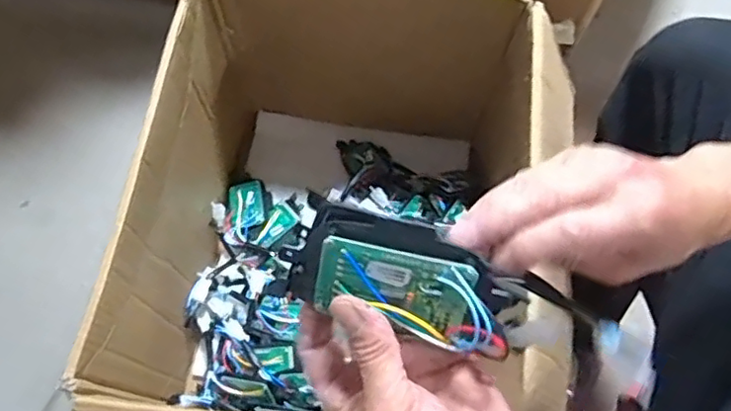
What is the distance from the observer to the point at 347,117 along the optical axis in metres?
1.000

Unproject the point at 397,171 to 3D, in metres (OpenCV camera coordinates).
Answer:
(0.051, -0.055, 0.969)

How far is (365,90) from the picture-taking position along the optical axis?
92.2cm

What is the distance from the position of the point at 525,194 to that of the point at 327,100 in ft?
2.197

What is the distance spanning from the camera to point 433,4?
0.731m

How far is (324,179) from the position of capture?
41.90 inches

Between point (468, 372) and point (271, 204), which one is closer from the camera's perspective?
point (468, 372)

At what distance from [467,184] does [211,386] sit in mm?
481

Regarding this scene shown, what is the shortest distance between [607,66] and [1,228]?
1238 millimetres

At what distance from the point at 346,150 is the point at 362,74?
0.153 metres

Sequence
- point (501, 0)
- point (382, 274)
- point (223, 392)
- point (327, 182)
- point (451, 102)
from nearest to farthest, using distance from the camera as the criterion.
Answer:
point (382, 274), point (501, 0), point (223, 392), point (451, 102), point (327, 182)

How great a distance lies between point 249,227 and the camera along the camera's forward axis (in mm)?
917

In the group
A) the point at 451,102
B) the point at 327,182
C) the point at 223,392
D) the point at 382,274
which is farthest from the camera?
the point at 327,182

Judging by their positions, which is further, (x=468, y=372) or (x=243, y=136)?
(x=243, y=136)

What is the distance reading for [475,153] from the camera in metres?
1.002

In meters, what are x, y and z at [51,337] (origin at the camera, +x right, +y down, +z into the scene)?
(-0.610, 0.257, 1.176)

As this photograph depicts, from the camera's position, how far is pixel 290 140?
1045 mm

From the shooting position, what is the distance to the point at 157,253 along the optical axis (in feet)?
2.294

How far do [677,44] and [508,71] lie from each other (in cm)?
30.4

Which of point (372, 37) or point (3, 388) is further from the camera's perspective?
point (3, 388)

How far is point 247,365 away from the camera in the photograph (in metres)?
0.805

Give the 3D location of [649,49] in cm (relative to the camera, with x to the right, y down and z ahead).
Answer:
(25.5, -13.9, 54.2)

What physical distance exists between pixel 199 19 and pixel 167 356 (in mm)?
478
